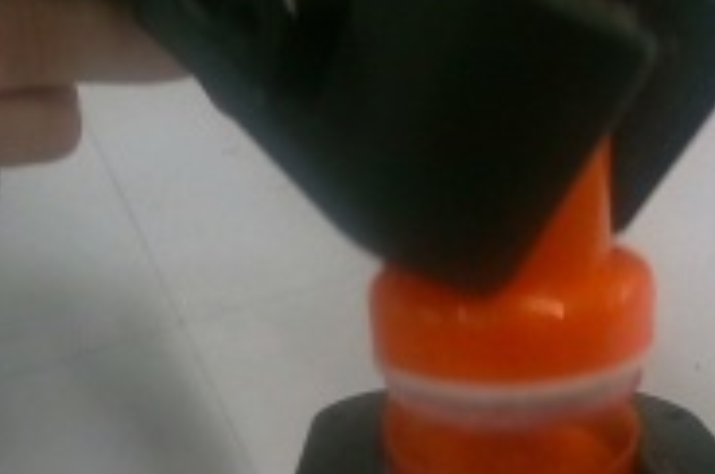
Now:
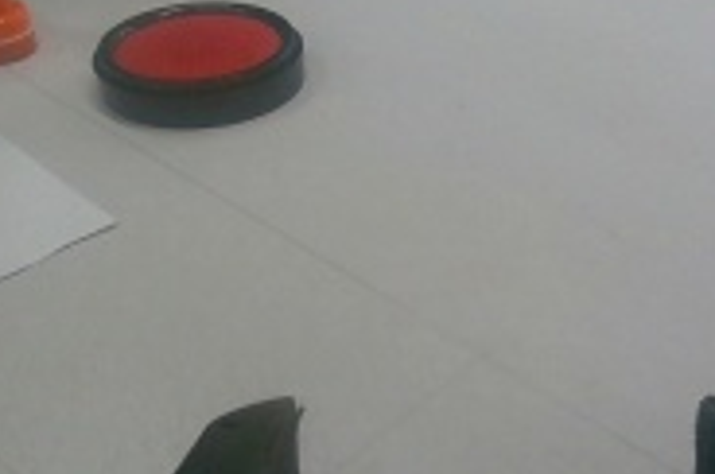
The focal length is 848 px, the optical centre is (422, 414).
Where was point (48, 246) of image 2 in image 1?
out of view
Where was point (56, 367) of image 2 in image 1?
out of view
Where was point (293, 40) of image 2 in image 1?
out of view
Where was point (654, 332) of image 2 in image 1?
out of view
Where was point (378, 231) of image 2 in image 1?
out of view
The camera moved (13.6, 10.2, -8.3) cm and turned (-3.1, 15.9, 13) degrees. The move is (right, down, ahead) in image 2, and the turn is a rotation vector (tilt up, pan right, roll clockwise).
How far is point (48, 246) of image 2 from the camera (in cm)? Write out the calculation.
In image 1: out of view, so can't triangulate
Depth by eye ~ 22.3 cm
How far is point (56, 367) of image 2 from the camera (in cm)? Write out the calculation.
In image 1: out of view, so can't triangulate
Depth by eye ~ 19.2 cm
